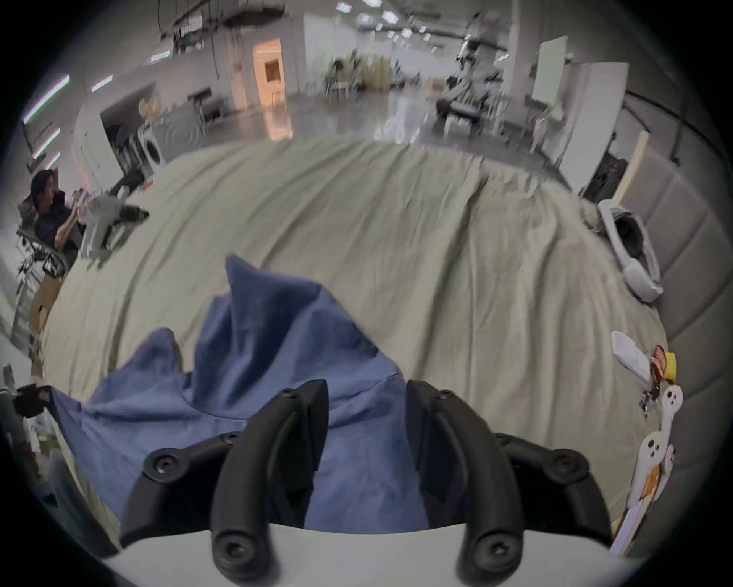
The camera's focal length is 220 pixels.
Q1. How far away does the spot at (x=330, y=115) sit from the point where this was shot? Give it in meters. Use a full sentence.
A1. The distance from the camera to the spot at (x=330, y=115) is 2.767 m.

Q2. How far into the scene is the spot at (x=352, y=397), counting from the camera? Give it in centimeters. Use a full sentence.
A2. In this image, the depth of the spot at (x=352, y=397) is roughly 18.0 cm.

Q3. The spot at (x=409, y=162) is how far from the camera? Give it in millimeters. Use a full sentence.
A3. Along the camera's viewing axis, the spot at (x=409, y=162) is 421 mm out.

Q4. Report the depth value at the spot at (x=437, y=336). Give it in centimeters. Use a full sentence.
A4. The spot at (x=437, y=336) appears at a camera distance of 20.3 cm.

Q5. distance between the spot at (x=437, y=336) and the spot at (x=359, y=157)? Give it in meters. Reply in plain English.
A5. Straight-line distance, the spot at (x=437, y=336) to the spot at (x=359, y=157): 0.432 m.

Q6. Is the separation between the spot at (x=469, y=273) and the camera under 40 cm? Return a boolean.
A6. true

